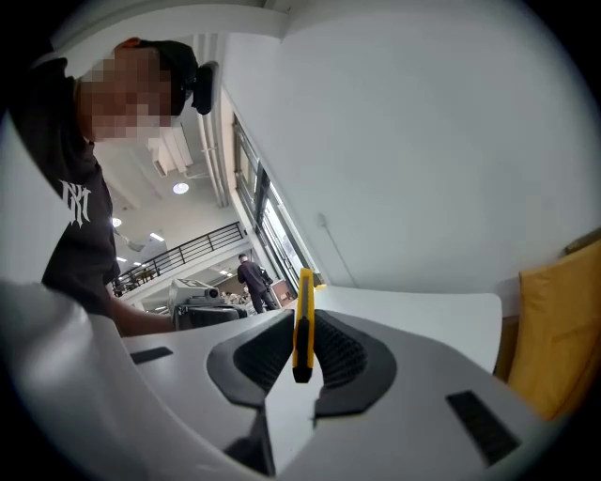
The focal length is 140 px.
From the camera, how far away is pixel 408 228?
520mm

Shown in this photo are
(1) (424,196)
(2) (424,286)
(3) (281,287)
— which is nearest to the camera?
(1) (424,196)

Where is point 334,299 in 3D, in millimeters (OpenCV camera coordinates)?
(226, 447, 985)

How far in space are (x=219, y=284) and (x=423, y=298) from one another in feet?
24.989

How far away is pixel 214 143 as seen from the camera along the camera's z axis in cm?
337.6

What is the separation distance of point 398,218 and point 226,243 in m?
6.992

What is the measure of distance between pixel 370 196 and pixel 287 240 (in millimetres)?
2575

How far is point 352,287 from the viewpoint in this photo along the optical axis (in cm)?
103.0

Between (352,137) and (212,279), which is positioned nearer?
(352,137)

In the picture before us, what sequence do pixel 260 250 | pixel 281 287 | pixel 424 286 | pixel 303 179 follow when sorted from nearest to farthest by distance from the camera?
pixel 424 286
pixel 303 179
pixel 281 287
pixel 260 250

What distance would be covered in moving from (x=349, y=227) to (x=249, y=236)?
5232 millimetres

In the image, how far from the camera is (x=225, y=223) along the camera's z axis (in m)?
6.282

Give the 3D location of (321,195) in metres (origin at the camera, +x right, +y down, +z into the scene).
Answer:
(0.119, -0.293, 0.938)

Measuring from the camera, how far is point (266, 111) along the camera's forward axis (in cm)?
103.1

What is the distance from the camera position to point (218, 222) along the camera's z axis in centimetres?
608.6

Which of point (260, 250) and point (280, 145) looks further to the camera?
point (260, 250)

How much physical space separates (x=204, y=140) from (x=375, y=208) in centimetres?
473.2

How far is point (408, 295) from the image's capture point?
0.502 m

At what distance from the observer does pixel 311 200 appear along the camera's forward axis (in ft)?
3.470

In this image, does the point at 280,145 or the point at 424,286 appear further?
the point at 280,145

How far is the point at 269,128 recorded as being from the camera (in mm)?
1119

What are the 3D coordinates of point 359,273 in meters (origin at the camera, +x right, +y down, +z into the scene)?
(0.376, 0.240, 0.917)

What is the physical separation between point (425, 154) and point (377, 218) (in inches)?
13.95
